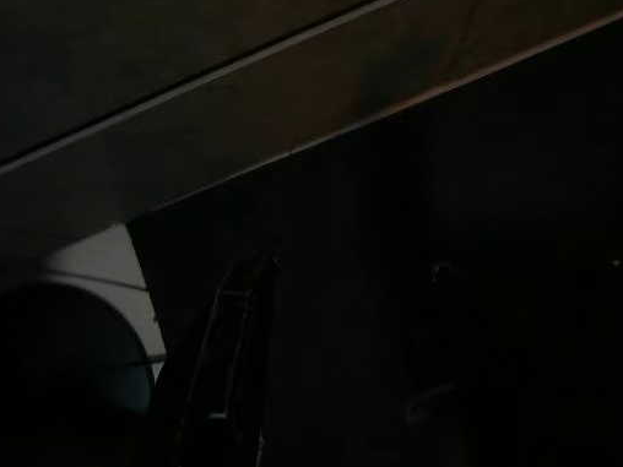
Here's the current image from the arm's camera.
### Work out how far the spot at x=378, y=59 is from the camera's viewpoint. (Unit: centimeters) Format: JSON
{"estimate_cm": 44.1}

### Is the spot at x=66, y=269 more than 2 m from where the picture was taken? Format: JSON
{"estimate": false}

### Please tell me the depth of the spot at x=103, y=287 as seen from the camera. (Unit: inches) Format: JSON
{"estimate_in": 27.8}

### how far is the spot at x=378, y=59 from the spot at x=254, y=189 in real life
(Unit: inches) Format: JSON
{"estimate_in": 11.7}

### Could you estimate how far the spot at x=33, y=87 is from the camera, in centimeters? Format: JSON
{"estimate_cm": 30.1}

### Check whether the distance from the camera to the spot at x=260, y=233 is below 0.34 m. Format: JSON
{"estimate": false}

